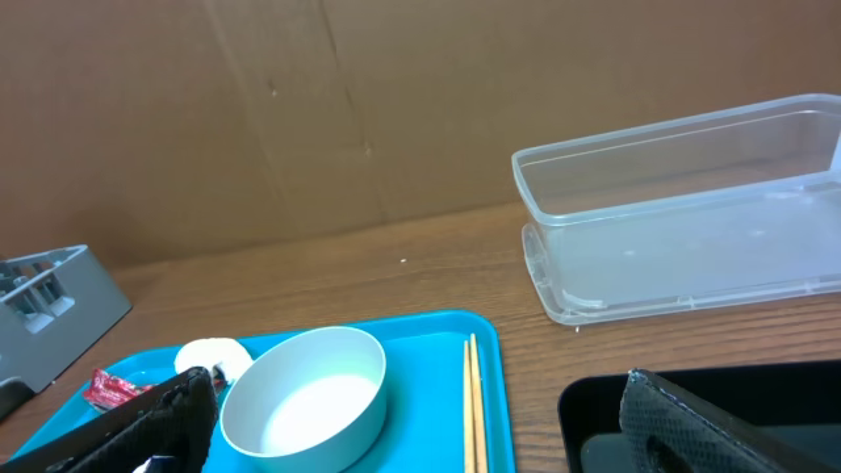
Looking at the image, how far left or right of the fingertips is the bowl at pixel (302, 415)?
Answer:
9.1 centimeters to the left
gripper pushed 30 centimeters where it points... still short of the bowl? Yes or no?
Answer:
no
